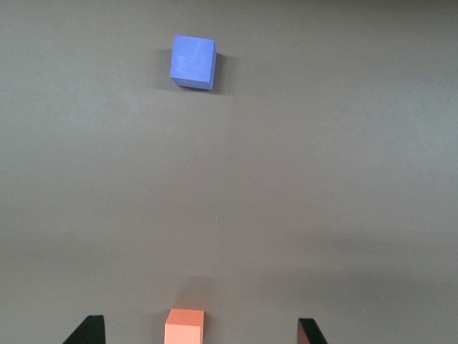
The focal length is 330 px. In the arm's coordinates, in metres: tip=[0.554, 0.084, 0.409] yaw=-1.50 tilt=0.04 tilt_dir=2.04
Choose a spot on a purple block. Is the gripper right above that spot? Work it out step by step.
Purple block: at (194, 62)
Going straight down, the gripper lands at: (225, 208)
Error right in the image ≈ -0.041 m
Error up in the image ≈ 0.225 m
Image right, in the arm's axes = (cos(yaw), sin(yaw)) = (cos(-1.50), sin(-1.50)) = (0.071, -0.997)
Image up, in the arm's axes = (-sin(yaw), cos(yaw)) = (0.997, 0.071)
Move = error right × image right + error up × image up = -0.041 × (0.071, -0.997) + 0.225 × (0.997, 0.071) = (0.221, 0.057) m
Goal = tip + move = (0.554, 0.084) + (0.221, 0.057) = (0.775, 0.141) m
Distance to move = √(0.221² + 0.057²) = 0.228 m
Lined up (within 0.02 m)? 0.228 ≥ 0.02, so no
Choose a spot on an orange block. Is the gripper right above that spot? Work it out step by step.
Orange block: at (184, 334)
Going straight down, the gripper lands at: (225, 208)
Error right in the image ≈ -0.070 m
Error up in the image ≈ -0.206 m
Image right, in the arm's axes = (cos(yaw), sin(yaw)) = (cos(-1.50), sin(-1.50)) = (0.071, -0.997)
Image up, in the arm's axes = (-sin(yaw), cos(yaw)) = (0.997, 0.071)
Move = error right × image right + error up × image up = -0.070 × (0.071, -0.997) + (-0.206) × (0.997, 0.071) = (-0.210, 0.055) m
Goal = tip + move = (0.554, 0.084) + (-0.210, 0.055) = (0.344, 0.139) m
Distance to move = √((-0.210)² + 0.055²) = 0.217 m
Lined up (within 0.02 m)? 0.217 ≥ 0.02, so no
